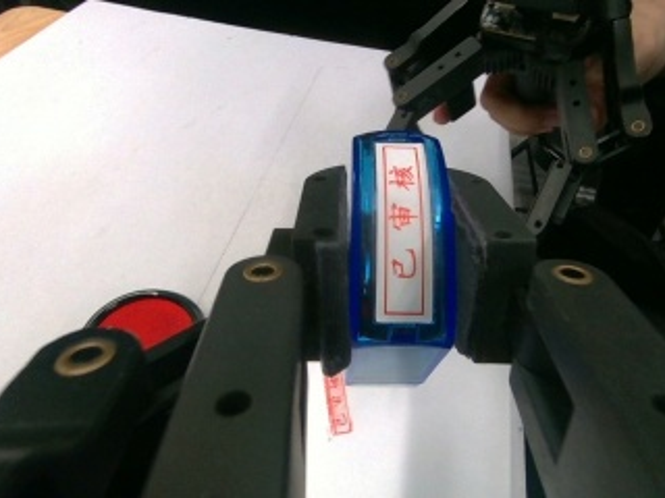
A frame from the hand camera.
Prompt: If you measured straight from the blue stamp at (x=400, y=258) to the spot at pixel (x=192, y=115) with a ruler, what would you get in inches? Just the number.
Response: 14.7

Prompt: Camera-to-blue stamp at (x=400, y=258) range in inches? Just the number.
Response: 3.5

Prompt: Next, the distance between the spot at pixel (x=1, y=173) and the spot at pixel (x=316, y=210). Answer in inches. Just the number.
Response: 14.2

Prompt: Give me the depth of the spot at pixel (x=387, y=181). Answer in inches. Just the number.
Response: 3.7

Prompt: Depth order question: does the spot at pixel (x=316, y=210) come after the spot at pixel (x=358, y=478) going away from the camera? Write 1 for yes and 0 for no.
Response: 0

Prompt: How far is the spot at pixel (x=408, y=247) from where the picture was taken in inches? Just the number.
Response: 3.5

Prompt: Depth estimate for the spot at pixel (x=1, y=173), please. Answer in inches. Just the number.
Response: 13.9

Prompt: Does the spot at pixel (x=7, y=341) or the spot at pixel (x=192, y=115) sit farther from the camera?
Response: spot at pixel (x=192, y=115)

